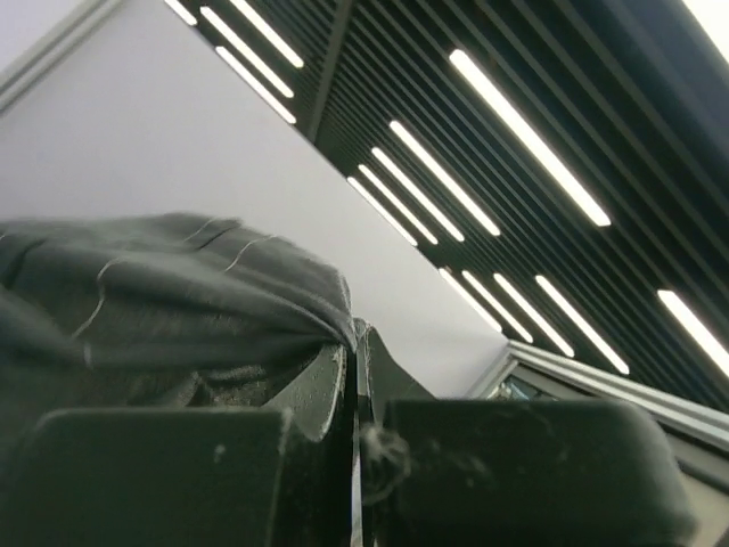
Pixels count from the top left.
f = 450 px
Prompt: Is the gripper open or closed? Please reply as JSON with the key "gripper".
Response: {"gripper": "closed"}

Prompt: Depth to the dark slatted ceiling at 365,58, please. No need to be exact. Reply in plain English.
Response: Roughly 2.6 m from the viewpoint.

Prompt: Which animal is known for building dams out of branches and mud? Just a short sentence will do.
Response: Beavers are known for building dams out of branches and mud.

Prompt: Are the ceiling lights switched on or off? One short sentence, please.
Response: The ceiling lights are switched on.

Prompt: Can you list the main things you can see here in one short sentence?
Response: I can see dark gripper fingers, a dark grey cloth with light stitching, a pale wall, and a dark slatted ceiling with long strip lights.

Prompt: Could you tell me how far apart the spot at pixel 402,205 and the dark slatted ceiling at 365,58 really are? No need to be exact. Reply in plain English.
Response: Roughly 1.7 m.

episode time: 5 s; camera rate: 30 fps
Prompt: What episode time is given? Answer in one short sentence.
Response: The episode time given is 5 s.

